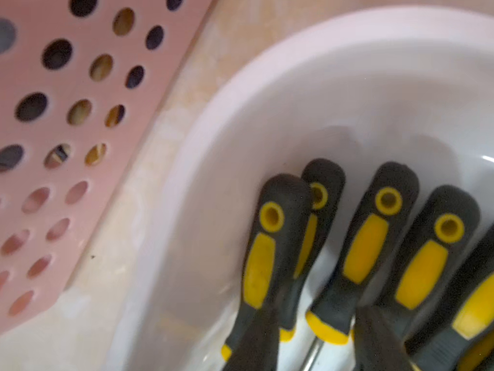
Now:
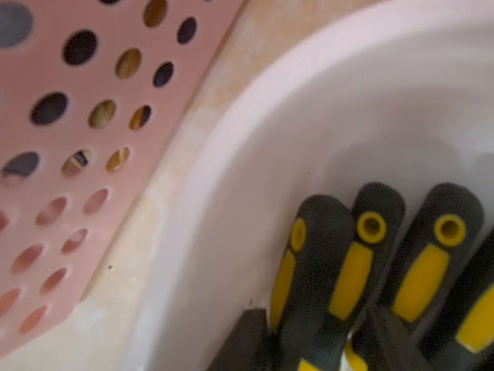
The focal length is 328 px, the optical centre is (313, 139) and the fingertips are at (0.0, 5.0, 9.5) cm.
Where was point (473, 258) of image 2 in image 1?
[412, 227]
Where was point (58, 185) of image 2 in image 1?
[41, 176]
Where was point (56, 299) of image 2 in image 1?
[42, 285]
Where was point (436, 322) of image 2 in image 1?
[383, 288]
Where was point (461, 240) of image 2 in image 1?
[398, 209]
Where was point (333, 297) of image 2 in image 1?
[296, 265]
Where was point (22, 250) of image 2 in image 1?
[10, 234]
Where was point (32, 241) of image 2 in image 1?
[19, 227]
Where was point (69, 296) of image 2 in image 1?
[54, 283]
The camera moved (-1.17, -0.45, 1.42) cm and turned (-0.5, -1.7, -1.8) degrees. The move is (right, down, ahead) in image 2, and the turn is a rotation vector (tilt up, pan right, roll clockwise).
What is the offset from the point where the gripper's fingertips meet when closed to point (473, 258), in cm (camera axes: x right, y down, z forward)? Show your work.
In image 1: (412, 227)
Lens distortion: small
With the camera's turn undone = (412, 227) rotated by (0.5, 1.7, 1.8) degrees = (420, 228)
Disparity in x = 420 - 473 = -53 px
Pixels from centre = 420 - 313 = 107 px
Depth = (focal length * move right - pixels from centre * move ahead) / disparity = (328 * (-1.17) - 107 * 1.42) / (-53) = (-383.76 - 151.94) / (-53) = -535.7 / (-53) = 10.1 cm
Right of the camera ≈ 4.9 cm
Down from the camera ≈ 3.4 cm
Offset = (right, down, depth) - fingertips = (4.9, 3.4, 10.1) - (0.0, 5.0, 9.5) = (4.9, -1.6, 0.6) cm
Is that point where the fingertips would close? maybe
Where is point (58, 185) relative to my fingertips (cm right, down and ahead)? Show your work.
In image 1: (41, 176)
Lens distortion: small
With the camera's turn undone = (41, 176) rotated by (0.5, 1.7, 1.8) degrees = (56, 164)
Disparity in y = 164 - 185 = -21 px
Pixels from centre = 164 - 139 = 25 px
Depth = (focal length * move down - pixels from centre * move ahead) / disparity = (328 * (-0.45) - 25 * 1.42) / (-21) = (-147.6 - 35.5) / (-21) = -183.1 / (-21) = 8.7 cm
Right of the camera = (x - centre x) * depth / focal length = (58 - 313) * 8.7 / 328 = -6.8 cm
Down from the camera = (y - centre y) * depth / focal length = (185 - 139) * 8.7 / 328 = 1.2 cm
Offset = (right, down, depth) - fingertips = (-6.8, 1.2, 8.7) - (0.0, 5.0, 9.5) = (-6.8, -3.8, -0.8) cm
Is that point where the fingertips would close? no
